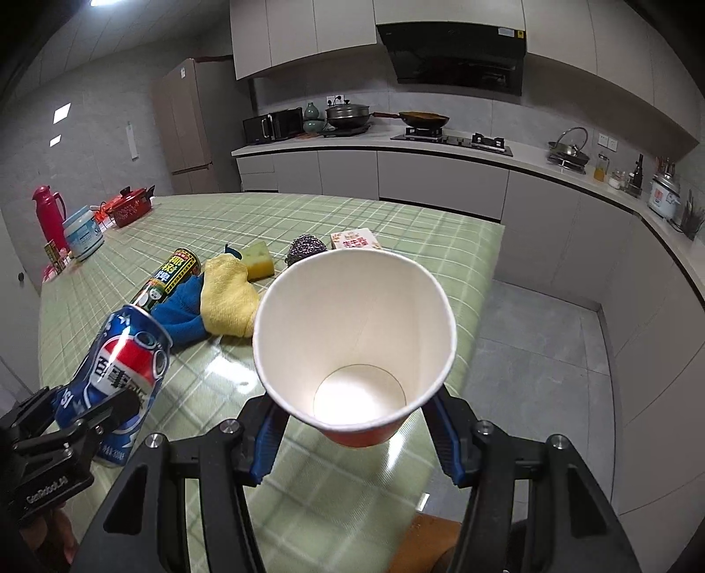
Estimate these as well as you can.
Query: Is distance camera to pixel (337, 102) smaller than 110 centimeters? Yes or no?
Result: no
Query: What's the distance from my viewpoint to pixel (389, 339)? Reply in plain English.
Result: The estimated depth of pixel (389, 339) from the camera is 12.5 centimeters.
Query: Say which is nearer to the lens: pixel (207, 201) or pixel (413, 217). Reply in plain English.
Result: In the comparison between pixel (207, 201) and pixel (413, 217), the closer to the camera is pixel (413, 217).
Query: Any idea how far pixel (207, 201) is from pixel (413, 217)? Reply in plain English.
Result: The vector from pixel (207, 201) to pixel (413, 217) has a length of 56.4 centimeters.
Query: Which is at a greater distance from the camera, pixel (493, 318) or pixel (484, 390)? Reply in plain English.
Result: Looking at pixel (493, 318) and pixel (484, 390), the one further back is pixel (493, 318).
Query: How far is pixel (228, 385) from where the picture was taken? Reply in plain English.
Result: The distance between the lens and pixel (228, 385) is 21.5 centimeters.
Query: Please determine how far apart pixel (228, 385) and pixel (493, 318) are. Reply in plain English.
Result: The estimated distance from pixel (493, 318) to pixel (228, 385) is 145.9 centimeters.
